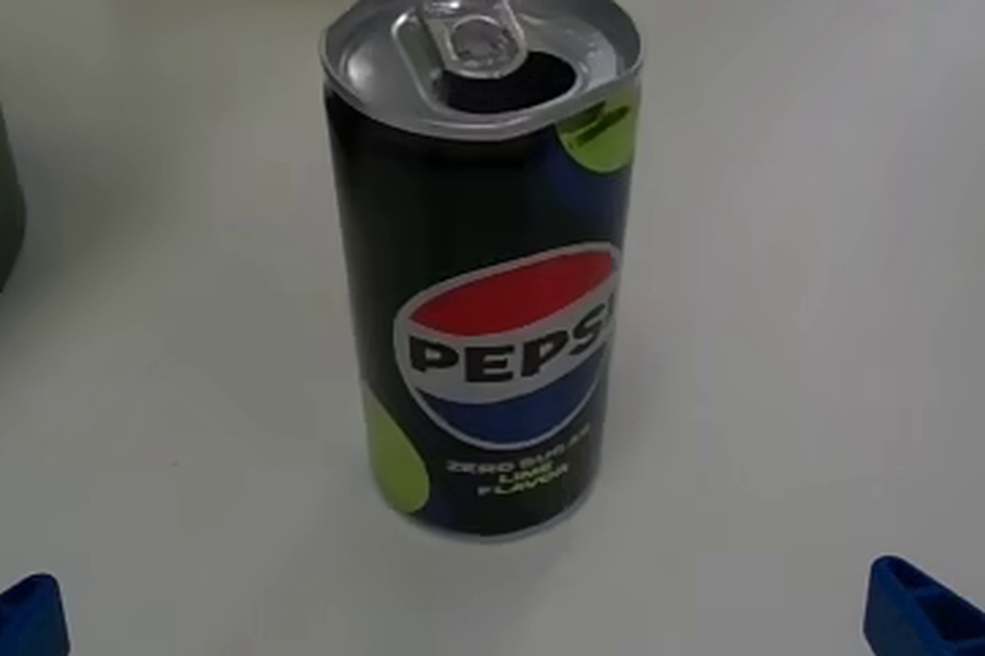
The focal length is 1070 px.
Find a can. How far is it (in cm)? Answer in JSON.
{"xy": [481, 164], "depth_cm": 16.0}
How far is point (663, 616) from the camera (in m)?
0.211
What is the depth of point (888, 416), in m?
0.248
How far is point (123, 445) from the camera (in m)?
0.246
